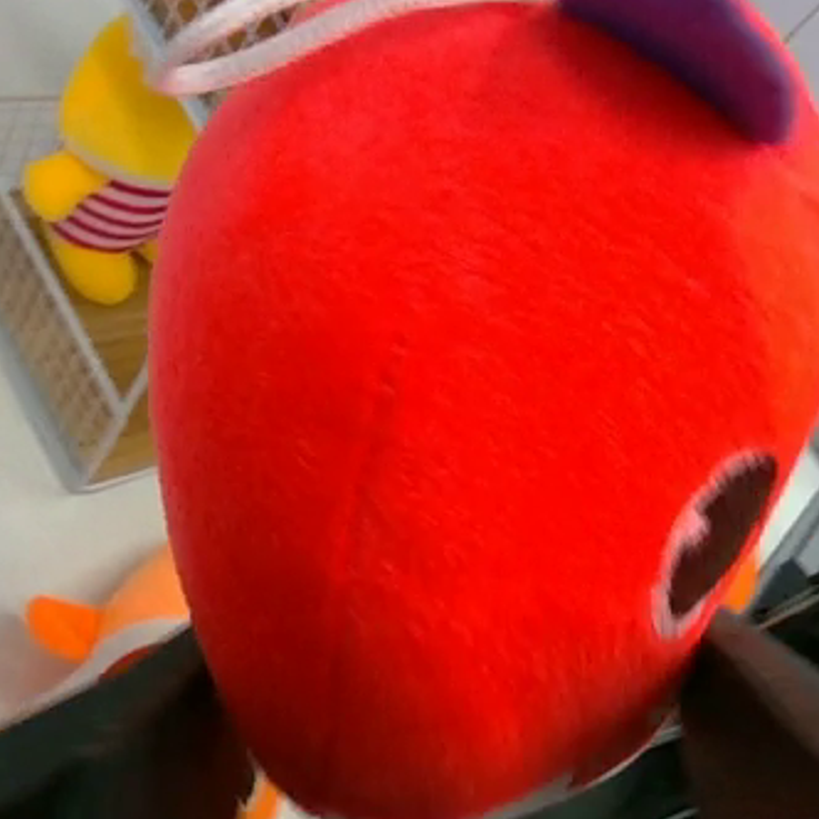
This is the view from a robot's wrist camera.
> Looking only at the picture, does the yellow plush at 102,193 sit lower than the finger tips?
No.
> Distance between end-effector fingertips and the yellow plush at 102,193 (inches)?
17.6 inches.
